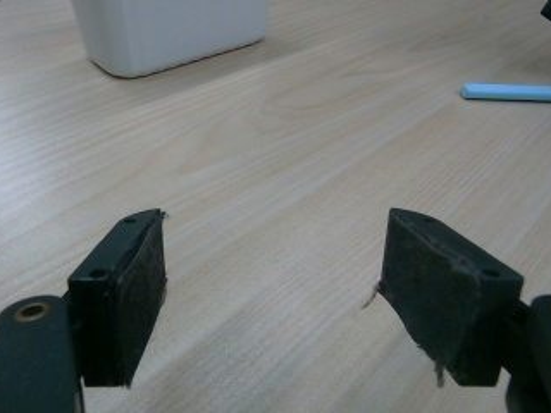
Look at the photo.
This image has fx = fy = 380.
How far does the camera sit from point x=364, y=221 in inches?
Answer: approximately 6.8 inches
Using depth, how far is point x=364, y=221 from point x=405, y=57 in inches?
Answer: approximately 7.8 inches
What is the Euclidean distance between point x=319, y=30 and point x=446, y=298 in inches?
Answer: approximately 12.6 inches
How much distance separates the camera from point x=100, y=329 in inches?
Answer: approximately 2.6 inches
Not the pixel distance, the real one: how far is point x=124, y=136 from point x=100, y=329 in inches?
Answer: approximately 6.3 inches
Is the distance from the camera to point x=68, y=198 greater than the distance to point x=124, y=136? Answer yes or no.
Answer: no
